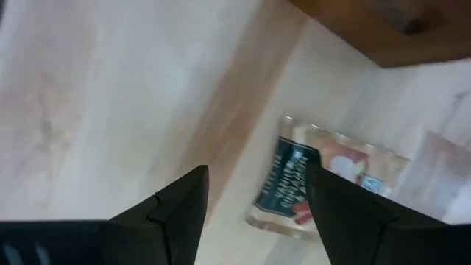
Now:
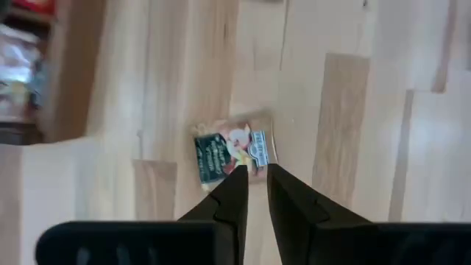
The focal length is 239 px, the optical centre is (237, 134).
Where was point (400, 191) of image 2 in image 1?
out of view
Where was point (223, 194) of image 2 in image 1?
on the gripper
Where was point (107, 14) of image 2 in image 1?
out of view
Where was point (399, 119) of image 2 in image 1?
out of view
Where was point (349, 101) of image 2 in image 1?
out of view
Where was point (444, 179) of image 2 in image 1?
out of view
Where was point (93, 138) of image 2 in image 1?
[395, 75]
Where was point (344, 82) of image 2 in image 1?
out of view
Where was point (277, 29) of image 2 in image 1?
out of view
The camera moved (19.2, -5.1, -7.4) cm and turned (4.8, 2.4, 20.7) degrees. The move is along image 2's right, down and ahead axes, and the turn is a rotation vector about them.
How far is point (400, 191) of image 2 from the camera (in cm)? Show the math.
Same point in image 1: out of view, so can't triangulate
Depth ~ 24.9 cm
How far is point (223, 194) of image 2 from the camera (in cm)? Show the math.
Same point in image 1: it moves with the camera, so can't triangulate
Depth ~ 7.5 cm
